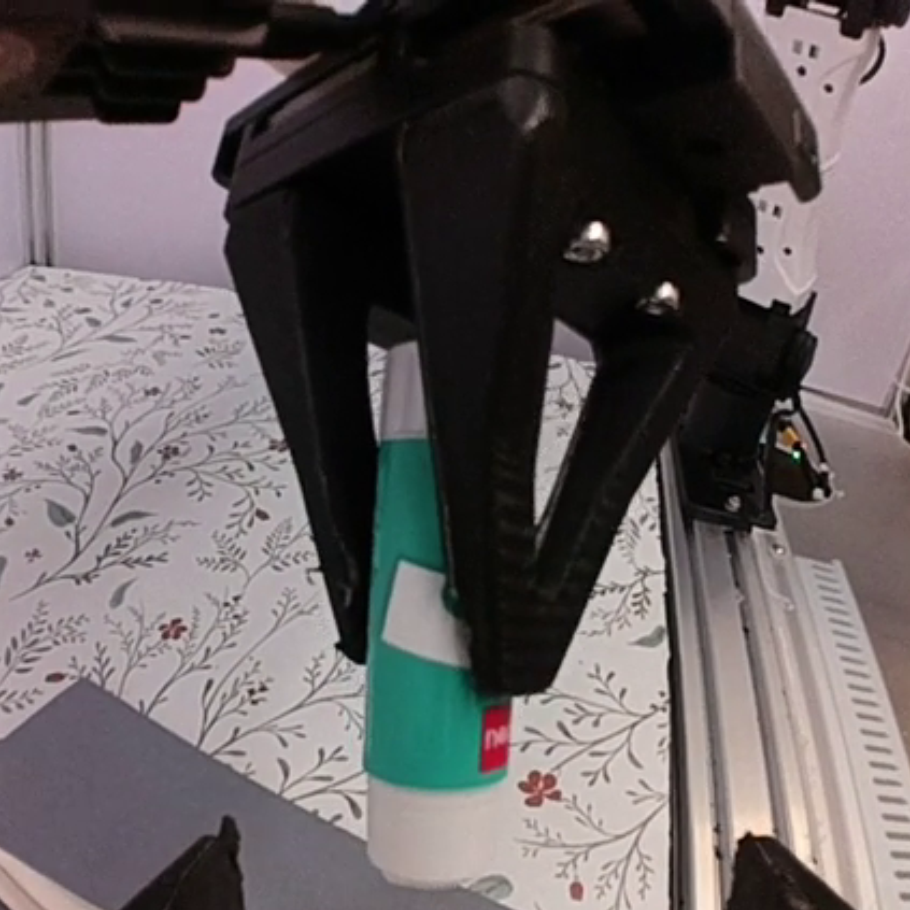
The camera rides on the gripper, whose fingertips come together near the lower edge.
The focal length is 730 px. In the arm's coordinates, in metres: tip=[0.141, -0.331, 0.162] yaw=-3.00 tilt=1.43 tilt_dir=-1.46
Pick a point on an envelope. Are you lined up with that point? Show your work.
Envelope: pixel (91, 790)
Spot straight below the gripper: (475, 904)
Offset right in the image ≈ -0.127 m
Offset up in the image ≈ 0.090 m
Image right, in the arm's axes = (cos(yaw), sin(yaw)) = (cos(-3.00), sin(-3.00)) = (-0.990, -0.141)
Image up, in the arm's axes = (-sin(yaw), cos(yaw)) = (0.141, -0.990)
Move = offset right * image right + offset up * image up = -0.127 * (-0.990, -0.141) + 0.090 * (0.141, -0.990) = (0.138, -0.071) m
Goal = tip + move = (0.141, -0.331) + (0.138, -0.071) = (0.279, -0.402) m
Length of the move = sqrt(0.138^2 + (-0.071)^2) = 0.155 m
Lined up (within 0.02 m)? 0.155 >= 0.02, so no
